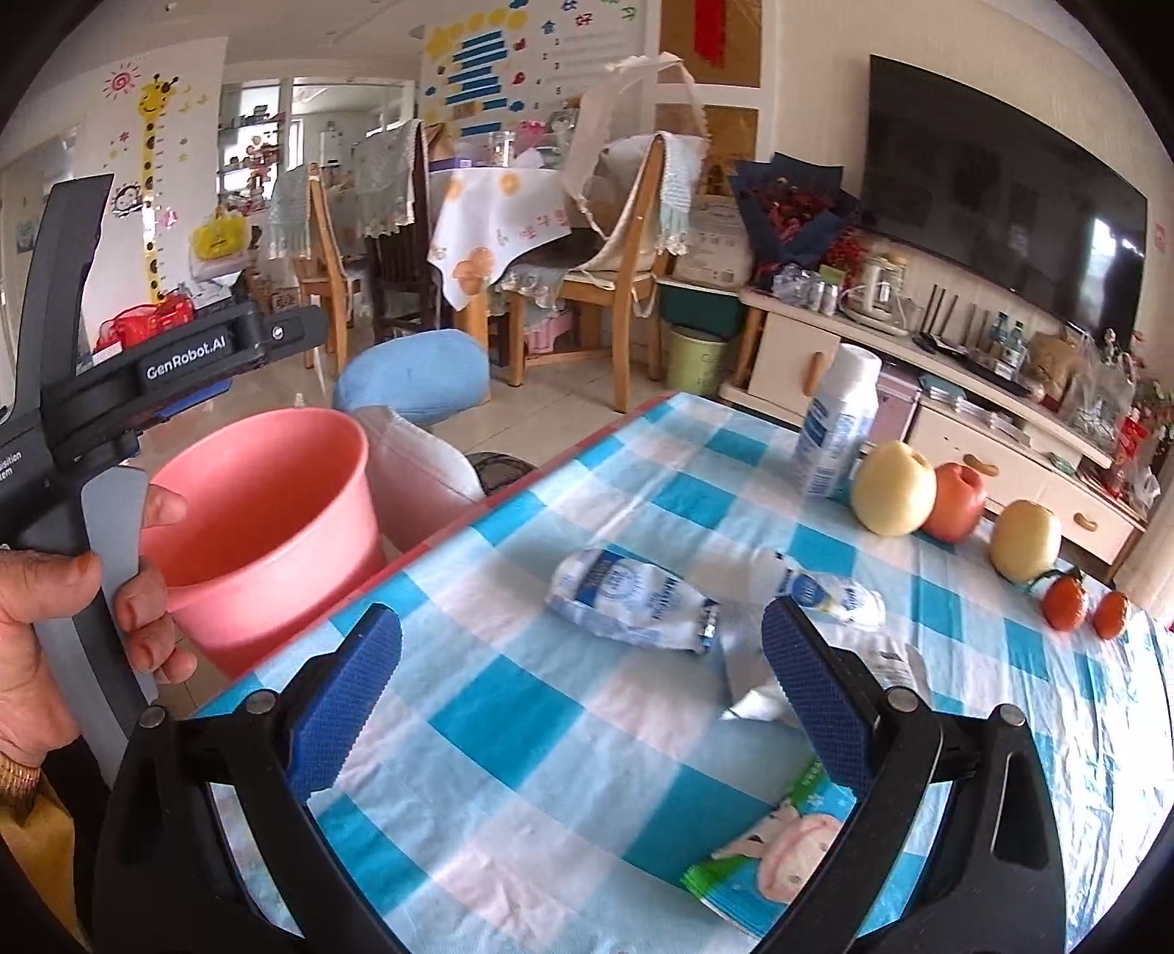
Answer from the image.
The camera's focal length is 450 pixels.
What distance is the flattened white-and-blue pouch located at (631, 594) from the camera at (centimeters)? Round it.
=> Somewhere near 24 cm.
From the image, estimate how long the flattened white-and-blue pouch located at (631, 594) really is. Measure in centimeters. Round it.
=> Roughly 9 cm.
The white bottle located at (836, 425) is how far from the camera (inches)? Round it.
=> Roughly 13 in.
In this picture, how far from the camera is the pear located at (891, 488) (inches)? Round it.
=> 12 in or so.
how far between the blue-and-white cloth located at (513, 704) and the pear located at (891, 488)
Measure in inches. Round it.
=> About 13 in apart.
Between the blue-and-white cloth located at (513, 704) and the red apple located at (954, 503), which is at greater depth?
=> The red apple, it's more distant.
